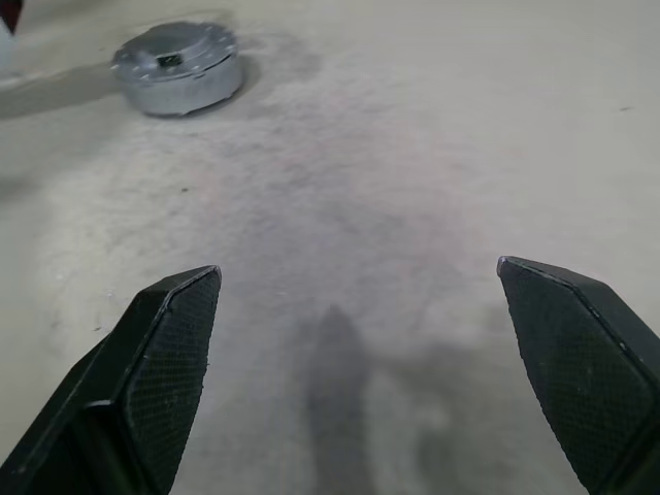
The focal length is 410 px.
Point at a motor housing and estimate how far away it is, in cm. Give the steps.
Location: (178, 68)
Endpoints: (119, 87), (238, 48)
Size in pixels = sqrt((238 - 119)^2 + (87 - 48)^2) = 125 px
Physical size: about 8.7 cm
Distance = focal length * physical size / size in pixels = 410 * 8.7 / 125 = 28.5 cm
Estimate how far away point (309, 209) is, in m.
0.21
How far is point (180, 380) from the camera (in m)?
0.08
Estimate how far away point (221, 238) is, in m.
0.21
